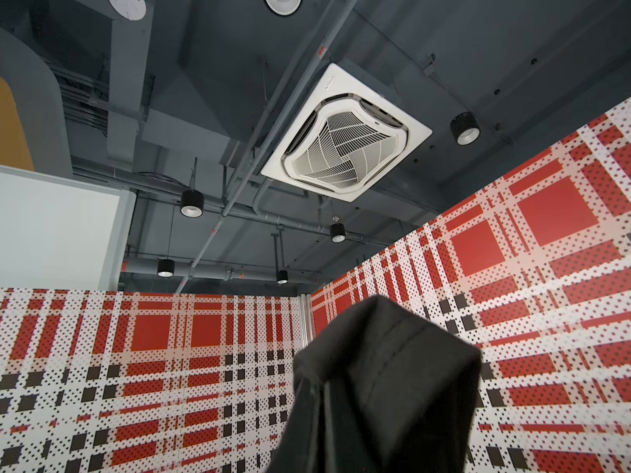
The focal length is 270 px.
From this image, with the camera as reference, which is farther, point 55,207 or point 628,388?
point 55,207

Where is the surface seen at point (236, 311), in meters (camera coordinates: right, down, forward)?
(-0.209, 0.189, 0.725)

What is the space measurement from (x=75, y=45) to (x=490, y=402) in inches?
100.67

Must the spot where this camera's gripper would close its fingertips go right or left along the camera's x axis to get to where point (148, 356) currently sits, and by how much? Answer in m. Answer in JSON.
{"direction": "left", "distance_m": 0.358}

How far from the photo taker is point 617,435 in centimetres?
28.6

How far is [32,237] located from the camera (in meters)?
0.600

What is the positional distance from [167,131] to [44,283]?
166.4 cm

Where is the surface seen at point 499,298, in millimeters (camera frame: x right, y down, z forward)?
(282, 89, 397)

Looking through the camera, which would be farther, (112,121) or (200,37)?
(200,37)

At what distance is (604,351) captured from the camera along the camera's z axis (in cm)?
30.0

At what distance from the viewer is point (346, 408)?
73 millimetres

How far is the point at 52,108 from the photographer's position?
1.438 m

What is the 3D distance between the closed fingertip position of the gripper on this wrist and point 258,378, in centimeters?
67.0

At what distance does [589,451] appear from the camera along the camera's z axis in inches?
11.91

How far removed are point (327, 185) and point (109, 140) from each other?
5.171ft

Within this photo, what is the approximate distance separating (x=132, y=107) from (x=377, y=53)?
1878 mm

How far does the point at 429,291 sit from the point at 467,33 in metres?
2.630

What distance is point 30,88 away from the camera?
130.7cm

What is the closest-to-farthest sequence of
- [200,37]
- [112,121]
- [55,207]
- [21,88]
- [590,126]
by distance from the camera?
[590,126]
[55,207]
[21,88]
[112,121]
[200,37]

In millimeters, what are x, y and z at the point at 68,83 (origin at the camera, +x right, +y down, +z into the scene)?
(-1425, -828, 1568)

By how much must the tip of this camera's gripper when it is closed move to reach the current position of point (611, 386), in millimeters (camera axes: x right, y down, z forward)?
(337, 113, 198)

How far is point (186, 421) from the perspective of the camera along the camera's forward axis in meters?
0.572

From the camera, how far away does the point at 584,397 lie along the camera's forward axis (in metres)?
0.310

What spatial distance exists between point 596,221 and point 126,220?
36.69 inches

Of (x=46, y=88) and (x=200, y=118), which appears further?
(x=200, y=118)

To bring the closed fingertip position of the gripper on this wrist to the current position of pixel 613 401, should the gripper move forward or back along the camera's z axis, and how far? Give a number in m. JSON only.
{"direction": "forward", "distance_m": 0.196}

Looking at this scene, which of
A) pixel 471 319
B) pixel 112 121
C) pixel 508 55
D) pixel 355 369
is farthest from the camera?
pixel 508 55
